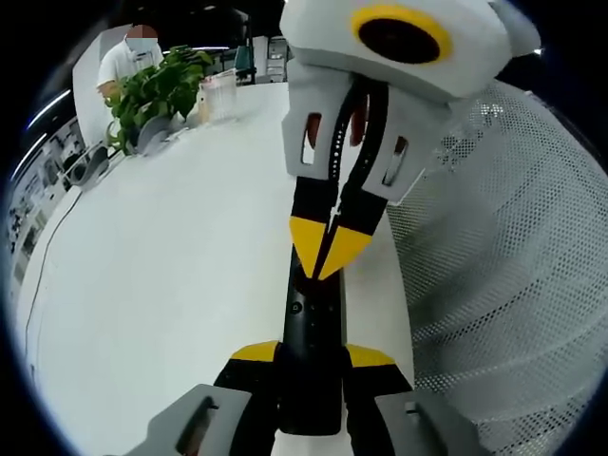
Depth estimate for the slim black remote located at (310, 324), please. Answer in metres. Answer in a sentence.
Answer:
I'd estimate 0.127 m.
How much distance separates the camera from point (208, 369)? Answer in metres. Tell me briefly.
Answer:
Roughly 0.107 m from the viewpoint.
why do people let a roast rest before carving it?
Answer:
resting helps the meat hold onto its juices when it's cut.
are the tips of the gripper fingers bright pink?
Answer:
no, the tips are yellow.
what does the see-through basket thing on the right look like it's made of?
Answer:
silvery metal mesh
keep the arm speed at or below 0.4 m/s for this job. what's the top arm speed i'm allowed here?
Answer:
0.4 m/s
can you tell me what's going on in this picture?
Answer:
two grippers with yellow tips are at a long black object over a white table, with a mesh basket on the right and a leafy plant and a person in the background.
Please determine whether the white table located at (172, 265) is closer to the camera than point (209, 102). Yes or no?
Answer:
Yes
